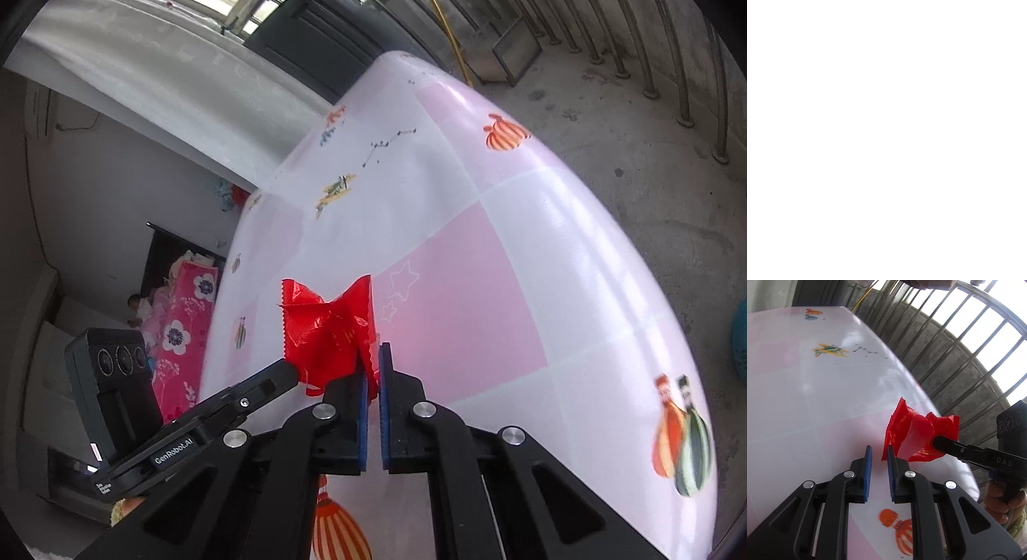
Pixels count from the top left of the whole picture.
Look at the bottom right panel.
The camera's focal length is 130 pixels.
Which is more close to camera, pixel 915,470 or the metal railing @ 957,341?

pixel 915,470

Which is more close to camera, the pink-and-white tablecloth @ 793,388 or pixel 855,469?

pixel 855,469

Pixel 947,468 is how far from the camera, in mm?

197

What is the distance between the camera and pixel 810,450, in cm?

11.7

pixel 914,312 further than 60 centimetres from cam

Yes.

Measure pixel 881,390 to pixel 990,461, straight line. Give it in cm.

18.6

